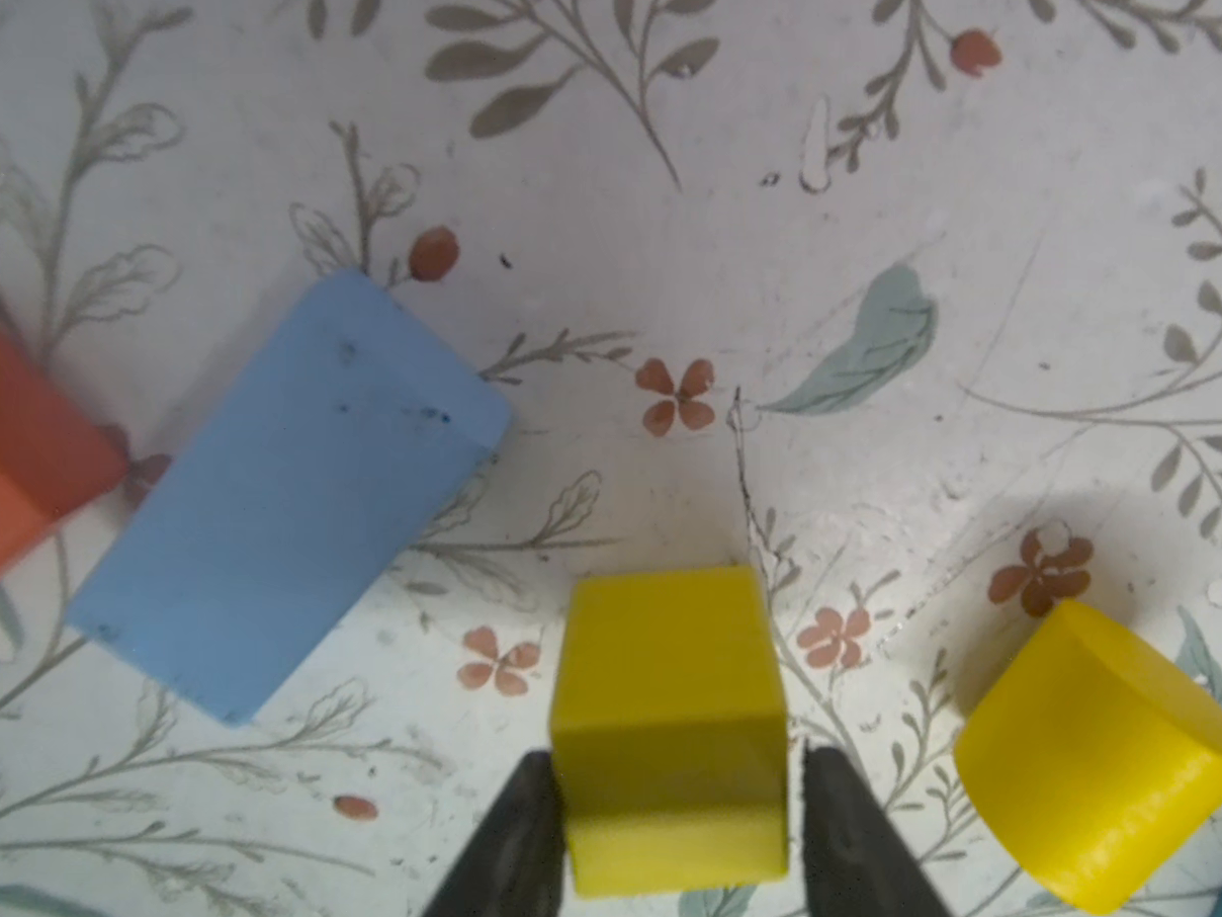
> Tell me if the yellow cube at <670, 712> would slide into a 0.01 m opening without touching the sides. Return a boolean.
false
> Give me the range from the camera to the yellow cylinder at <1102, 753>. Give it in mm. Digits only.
95
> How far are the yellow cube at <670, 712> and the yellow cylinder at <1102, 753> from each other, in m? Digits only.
0.062
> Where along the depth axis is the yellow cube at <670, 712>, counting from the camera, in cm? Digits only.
8.5
